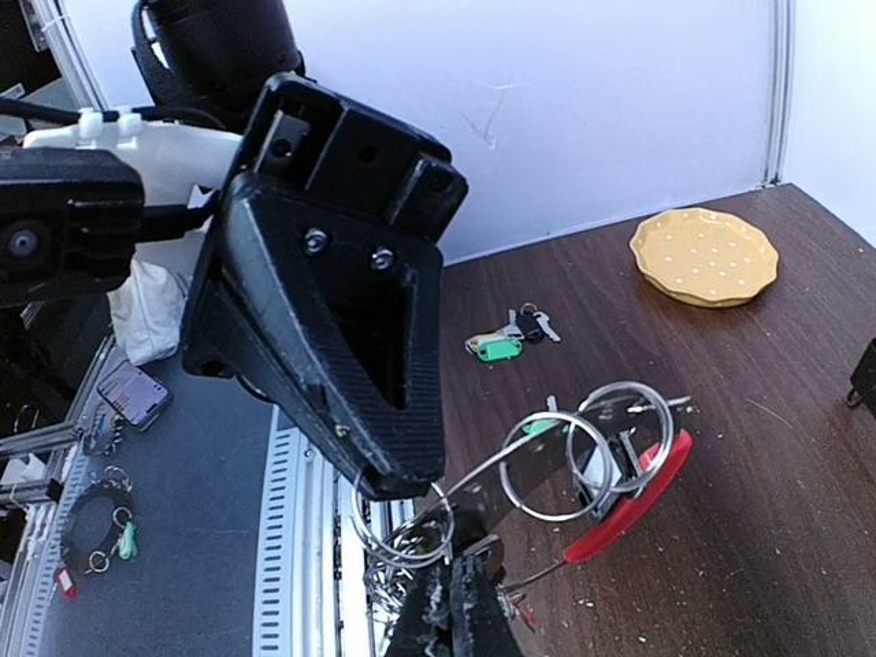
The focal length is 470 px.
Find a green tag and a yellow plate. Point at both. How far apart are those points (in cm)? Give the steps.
Green tag: pixel (500, 349), depth ≈ 50.2 cm
Yellow plate: pixel (706, 259), depth ≈ 52.0 cm
Offset across the image ≈ 29.2 cm
Depth offset = 52.0 - 50.2 = 1.8 cm
Total distance = √(offset across the image² + depth offset²) = √(29.2² + 1.8²) = 29.3 cm
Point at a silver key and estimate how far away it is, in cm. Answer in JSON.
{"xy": [539, 315], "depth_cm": 53.1}
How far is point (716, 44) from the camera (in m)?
0.531
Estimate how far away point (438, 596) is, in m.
0.074
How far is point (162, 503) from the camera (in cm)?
44.5
